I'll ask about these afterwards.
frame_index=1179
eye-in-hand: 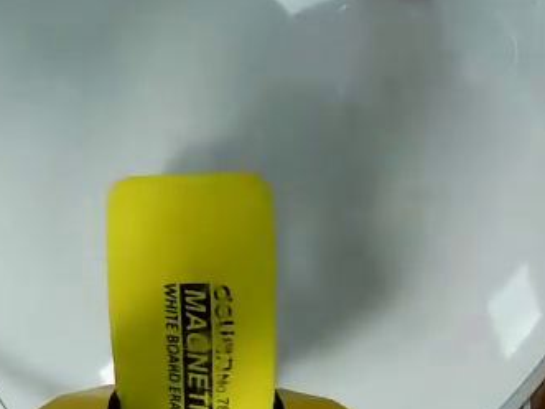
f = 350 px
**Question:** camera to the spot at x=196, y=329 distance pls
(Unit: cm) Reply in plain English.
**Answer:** The depth of the spot at x=196, y=329 is 8.1 cm.

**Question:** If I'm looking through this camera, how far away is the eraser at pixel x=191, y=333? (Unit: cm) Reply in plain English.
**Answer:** The range from the camera to the eraser at pixel x=191, y=333 is 8.1 cm.

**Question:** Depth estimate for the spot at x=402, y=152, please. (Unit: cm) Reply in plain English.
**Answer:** The spot at x=402, y=152 has a depth from the camera of 16.6 cm.

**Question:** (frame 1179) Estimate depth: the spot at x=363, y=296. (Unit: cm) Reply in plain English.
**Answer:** The photo places the spot at x=363, y=296 at a depth of 15.4 cm.

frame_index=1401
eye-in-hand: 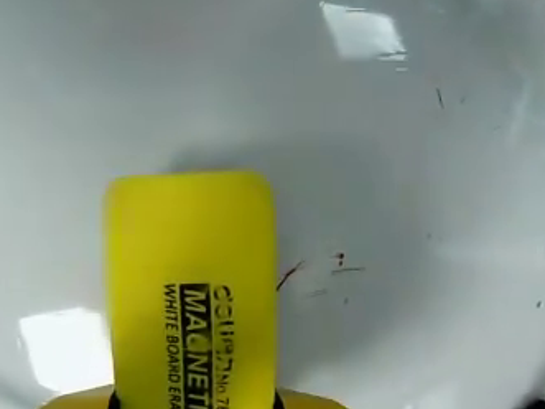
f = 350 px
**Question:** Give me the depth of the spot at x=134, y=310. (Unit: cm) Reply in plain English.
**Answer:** The spot at x=134, y=310 sits 8.1 cm from the camera.

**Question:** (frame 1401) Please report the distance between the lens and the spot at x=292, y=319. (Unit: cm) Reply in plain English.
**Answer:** The spot at x=292, y=319 has a depth from the camera of 14.0 cm.

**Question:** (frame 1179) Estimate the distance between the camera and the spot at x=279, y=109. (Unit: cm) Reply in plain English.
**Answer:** The distance between the camera and the spot at x=279, y=109 comes out to 16.1 cm.

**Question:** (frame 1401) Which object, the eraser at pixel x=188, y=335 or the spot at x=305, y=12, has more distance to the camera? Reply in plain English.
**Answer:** Of the eraser at pixel x=188, y=335 and the spot at x=305, y=12, the one sitting further away is the spot at x=305, y=12.

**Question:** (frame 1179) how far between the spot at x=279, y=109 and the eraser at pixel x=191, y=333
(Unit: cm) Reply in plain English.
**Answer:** distance from the spot at x=279, y=109 to the eraser at pixel x=191, y=333 is roughly 11.4 cm

